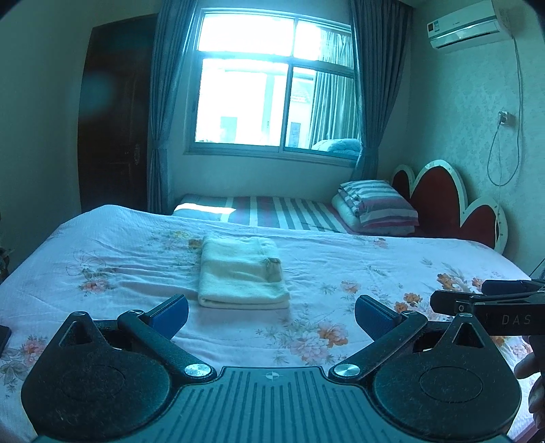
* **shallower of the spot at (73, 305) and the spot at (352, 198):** spot at (73, 305)
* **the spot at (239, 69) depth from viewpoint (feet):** 6.6
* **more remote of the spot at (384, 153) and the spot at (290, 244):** spot at (384, 153)
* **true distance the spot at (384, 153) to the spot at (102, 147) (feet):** 9.2
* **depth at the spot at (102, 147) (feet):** 6.6
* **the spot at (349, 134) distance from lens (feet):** 7.7
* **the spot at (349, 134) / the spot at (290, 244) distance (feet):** 6.6
